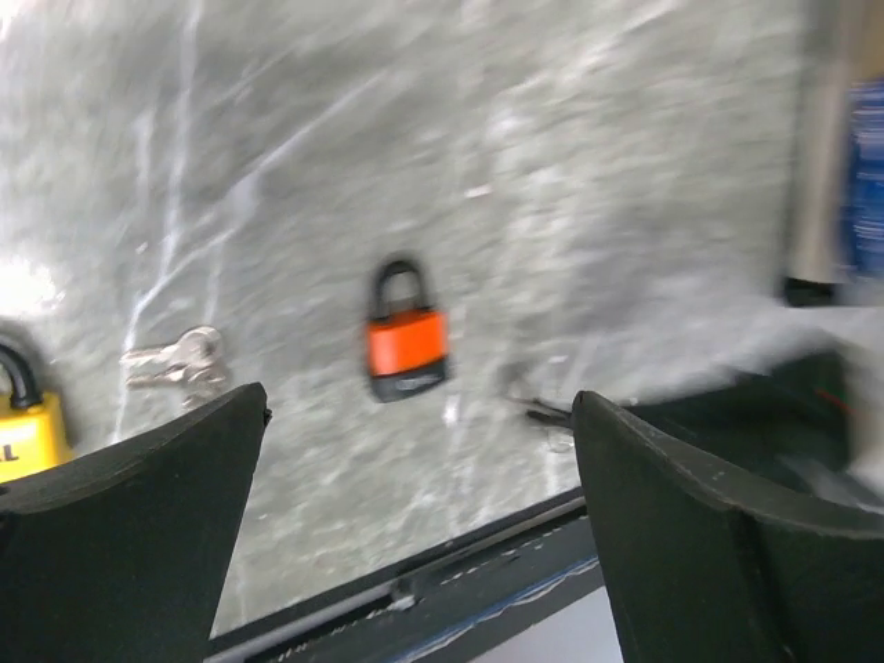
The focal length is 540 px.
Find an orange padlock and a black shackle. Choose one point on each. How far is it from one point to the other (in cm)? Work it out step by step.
Orange padlock: at (406, 337), depth ≈ 28.1 cm
Black shackle: at (401, 265), depth ≈ 28.6 cm
Offset across the image ≈ 3.8 cm
Depth offset = 28.6 - 28.1 = 0.5 cm
Total distance = √(offset across the image² + depth offset²) = √(3.8² + 0.5²) = 3.8 cm
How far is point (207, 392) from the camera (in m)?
0.261
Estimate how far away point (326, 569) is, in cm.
35.0
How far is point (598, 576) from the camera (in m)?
0.530
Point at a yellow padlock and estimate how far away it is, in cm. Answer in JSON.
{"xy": [35, 448], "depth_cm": 20.7}
